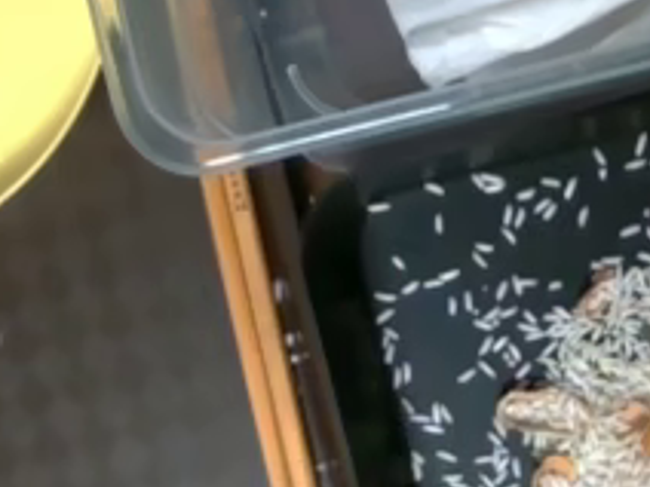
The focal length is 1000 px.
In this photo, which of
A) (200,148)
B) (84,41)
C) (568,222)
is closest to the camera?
(200,148)

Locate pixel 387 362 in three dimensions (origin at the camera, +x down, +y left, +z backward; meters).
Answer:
(0.038, -0.020, -0.315)

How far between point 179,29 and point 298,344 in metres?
0.12

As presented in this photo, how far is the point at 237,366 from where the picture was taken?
324mm

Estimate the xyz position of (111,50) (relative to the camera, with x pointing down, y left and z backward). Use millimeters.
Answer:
(-40, 44, -207)

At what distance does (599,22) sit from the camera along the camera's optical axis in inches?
10.59

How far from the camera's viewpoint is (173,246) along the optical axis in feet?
1.07

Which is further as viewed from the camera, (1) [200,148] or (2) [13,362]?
(2) [13,362]

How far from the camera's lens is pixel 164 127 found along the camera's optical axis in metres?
0.21

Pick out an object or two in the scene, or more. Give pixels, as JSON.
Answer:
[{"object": "clear tub", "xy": [185, 41]}]

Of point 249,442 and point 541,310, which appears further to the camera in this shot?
point 249,442

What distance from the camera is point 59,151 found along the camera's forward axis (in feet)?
1.09

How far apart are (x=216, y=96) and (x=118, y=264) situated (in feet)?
0.36

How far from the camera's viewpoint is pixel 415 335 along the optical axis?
0.31 meters

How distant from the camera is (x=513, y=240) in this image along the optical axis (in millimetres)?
303

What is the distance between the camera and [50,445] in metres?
0.34

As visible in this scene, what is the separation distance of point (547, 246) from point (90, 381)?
156 mm

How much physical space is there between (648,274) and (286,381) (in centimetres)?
11.7
